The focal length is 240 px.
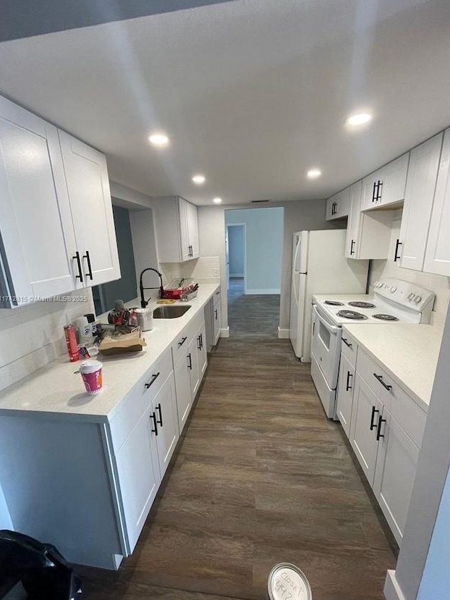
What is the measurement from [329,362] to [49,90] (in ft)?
7.98

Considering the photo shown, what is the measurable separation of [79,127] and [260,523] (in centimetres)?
236

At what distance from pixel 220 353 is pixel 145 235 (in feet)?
6.36

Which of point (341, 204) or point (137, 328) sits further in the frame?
point (341, 204)

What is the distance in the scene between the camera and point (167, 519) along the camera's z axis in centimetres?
141

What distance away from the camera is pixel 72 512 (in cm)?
110

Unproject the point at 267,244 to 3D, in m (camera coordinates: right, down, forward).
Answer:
(1.22, -1.61, 6.79)

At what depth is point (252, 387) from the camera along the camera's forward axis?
2.66 meters

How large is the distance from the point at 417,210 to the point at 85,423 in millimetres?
2265

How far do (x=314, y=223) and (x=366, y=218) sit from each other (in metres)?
1.27

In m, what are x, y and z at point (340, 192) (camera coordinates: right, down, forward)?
(1.43, -1.33, 2.93)

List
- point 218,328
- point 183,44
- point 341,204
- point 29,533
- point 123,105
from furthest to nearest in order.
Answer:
point 218,328 → point 341,204 → point 29,533 → point 123,105 → point 183,44

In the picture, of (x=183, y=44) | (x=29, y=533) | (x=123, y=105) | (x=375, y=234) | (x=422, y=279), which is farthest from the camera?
(x=375, y=234)

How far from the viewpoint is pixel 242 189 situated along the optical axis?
2653mm

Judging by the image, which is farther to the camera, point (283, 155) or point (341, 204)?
point (341, 204)

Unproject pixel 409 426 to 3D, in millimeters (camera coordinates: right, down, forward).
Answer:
(859, 589, 1100)

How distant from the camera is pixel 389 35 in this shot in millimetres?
691

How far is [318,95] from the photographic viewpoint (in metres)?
0.97

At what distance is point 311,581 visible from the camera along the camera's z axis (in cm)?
114

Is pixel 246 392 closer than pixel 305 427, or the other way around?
pixel 305 427

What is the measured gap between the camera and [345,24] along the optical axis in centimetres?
65

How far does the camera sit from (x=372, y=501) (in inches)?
58.3

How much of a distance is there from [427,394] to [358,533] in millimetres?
950
